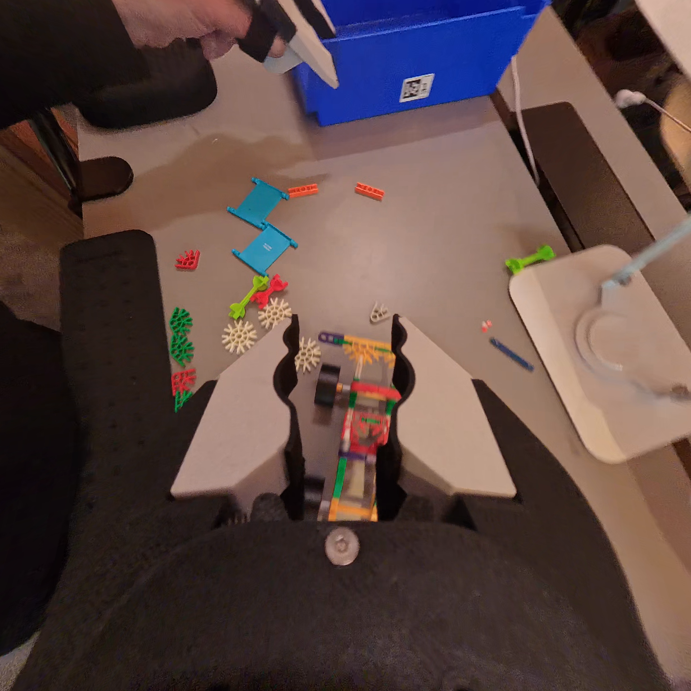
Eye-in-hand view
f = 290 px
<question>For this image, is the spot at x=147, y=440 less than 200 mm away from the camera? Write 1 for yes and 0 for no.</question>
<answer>0</answer>
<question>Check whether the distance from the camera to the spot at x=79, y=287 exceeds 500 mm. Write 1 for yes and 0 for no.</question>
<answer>0</answer>
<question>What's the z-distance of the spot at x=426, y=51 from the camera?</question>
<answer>Maybe 346 mm.</answer>
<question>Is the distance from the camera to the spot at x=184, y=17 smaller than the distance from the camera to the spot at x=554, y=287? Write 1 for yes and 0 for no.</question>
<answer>1</answer>
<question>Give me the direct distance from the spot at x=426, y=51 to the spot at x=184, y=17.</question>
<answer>Around 264 mm, point to point.</answer>
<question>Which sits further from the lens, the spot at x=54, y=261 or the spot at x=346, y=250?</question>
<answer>The more distant is the spot at x=54, y=261.</answer>
